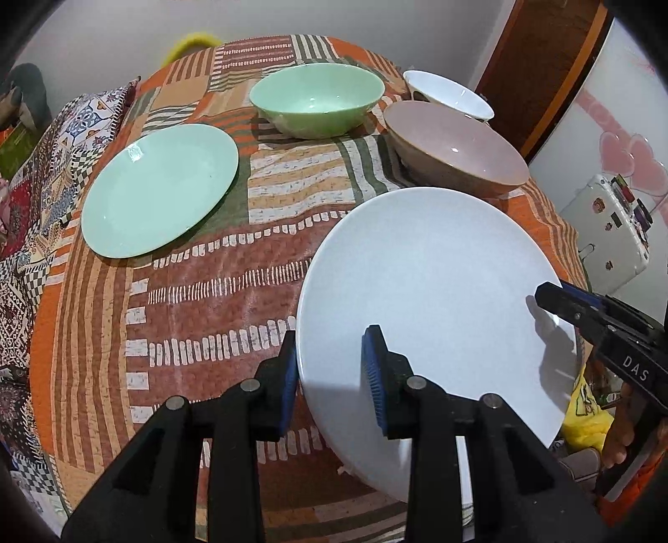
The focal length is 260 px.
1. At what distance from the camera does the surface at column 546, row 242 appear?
8.1 inches
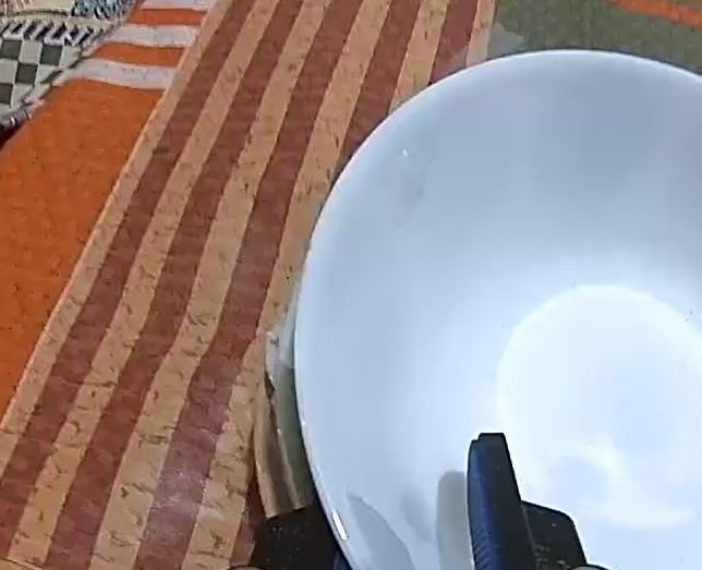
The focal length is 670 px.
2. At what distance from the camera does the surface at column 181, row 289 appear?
7.9 inches
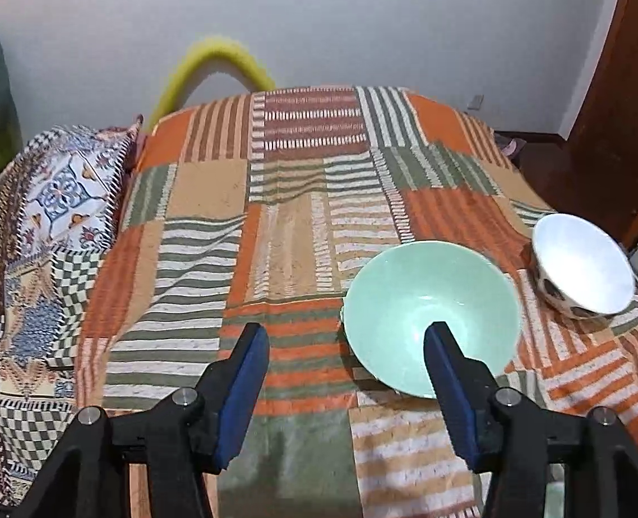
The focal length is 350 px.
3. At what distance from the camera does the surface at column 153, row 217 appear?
17.8 inches
